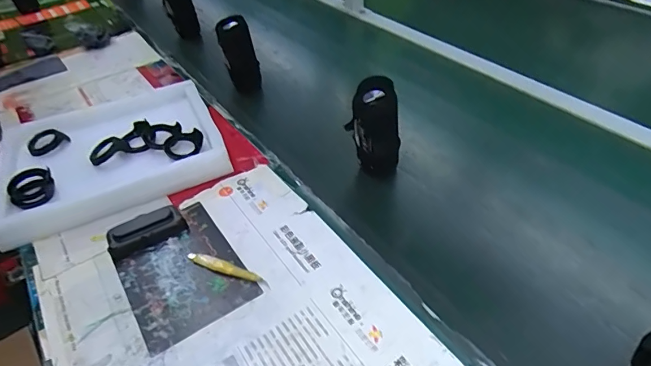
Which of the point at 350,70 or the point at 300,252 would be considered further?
the point at 350,70

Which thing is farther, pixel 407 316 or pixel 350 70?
pixel 350 70

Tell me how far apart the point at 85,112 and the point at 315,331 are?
2.215ft

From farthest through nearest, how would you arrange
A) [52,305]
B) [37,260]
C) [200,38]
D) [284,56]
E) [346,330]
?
[200,38] → [284,56] → [37,260] → [52,305] → [346,330]

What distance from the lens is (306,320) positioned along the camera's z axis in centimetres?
52.6

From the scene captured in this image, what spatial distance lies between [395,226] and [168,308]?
0.322 metres

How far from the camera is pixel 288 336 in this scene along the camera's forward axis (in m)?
0.512

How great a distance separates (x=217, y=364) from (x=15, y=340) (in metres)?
0.795

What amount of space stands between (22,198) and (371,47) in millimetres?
1003

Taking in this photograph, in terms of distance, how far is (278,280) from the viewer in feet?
1.903

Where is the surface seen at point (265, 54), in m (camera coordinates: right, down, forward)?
(-0.137, -0.295, 1.018)

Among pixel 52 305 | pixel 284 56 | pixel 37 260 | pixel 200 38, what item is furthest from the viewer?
pixel 200 38

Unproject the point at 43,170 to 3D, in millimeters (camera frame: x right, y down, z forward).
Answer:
(-447, -19, 706)

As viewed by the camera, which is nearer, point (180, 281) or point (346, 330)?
point (346, 330)

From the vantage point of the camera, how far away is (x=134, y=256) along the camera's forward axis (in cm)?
62.4

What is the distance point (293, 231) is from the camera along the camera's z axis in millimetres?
633

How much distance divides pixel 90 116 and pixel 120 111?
0.062m

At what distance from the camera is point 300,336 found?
0.512 metres

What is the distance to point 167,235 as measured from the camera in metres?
0.640

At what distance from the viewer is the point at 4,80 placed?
1.130 metres

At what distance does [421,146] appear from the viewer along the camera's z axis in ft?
2.584

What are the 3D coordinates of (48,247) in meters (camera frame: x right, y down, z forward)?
(-0.408, 0.095, 0.654)

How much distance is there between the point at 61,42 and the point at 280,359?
1256 mm
